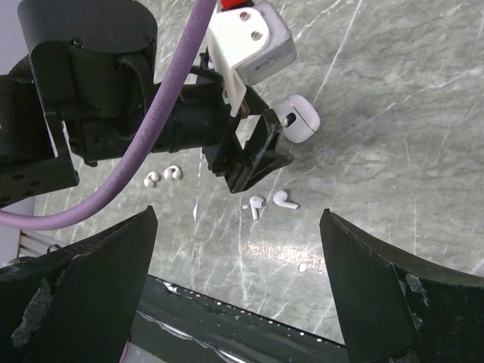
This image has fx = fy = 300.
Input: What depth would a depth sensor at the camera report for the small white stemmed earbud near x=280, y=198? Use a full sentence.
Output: The small white stemmed earbud near x=280, y=198 has a depth from the camera of 14.2 inches.
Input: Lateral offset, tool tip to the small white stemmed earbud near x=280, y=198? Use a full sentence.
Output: Taken left-right from the claw, the small white stemmed earbud near x=280, y=198 is located 1.7 inches right.
